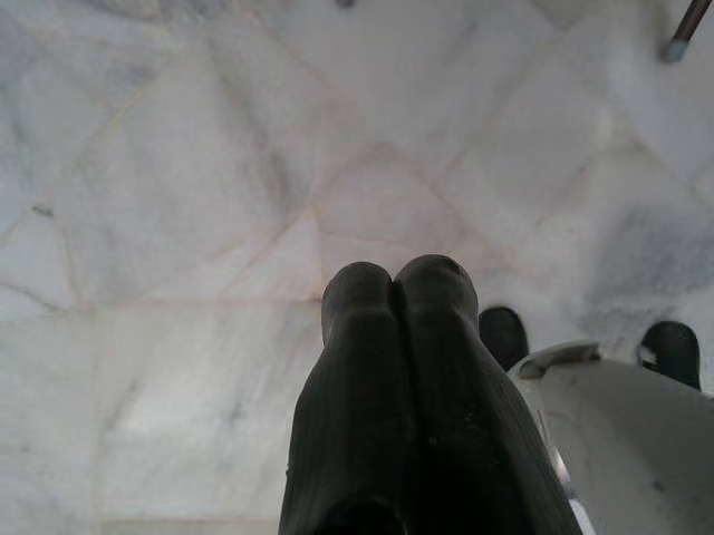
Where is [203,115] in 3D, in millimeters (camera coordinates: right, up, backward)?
(-220, 213, -640)

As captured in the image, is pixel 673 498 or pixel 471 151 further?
pixel 471 151

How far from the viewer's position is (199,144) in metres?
0.641

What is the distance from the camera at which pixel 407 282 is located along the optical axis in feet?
0.279

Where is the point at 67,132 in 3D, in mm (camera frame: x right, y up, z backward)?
(-418, 194, -653)

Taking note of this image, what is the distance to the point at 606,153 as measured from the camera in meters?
0.603

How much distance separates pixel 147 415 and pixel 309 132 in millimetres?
456

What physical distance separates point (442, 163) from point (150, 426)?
0.545 metres

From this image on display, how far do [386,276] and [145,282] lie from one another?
632 millimetres

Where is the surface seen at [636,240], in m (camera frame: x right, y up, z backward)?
(0.359, 0.036, -0.599)

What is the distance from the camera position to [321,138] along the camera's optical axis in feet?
2.061

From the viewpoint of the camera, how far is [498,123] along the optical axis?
0.613m

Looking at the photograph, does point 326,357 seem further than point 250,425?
No

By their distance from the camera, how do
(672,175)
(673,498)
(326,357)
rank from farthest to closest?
(672,175) > (673,498) > (326,357)

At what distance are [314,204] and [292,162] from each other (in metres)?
0.065

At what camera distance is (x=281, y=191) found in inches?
24.89

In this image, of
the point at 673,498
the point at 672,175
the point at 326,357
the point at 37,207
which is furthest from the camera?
the point at 37,207

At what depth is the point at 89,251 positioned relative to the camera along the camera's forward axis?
65.6 centimetres

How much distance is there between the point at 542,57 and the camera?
0.610m

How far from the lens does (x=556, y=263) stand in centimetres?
60.6

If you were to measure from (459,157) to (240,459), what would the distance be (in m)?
0.509

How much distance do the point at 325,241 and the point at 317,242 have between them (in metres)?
0.011
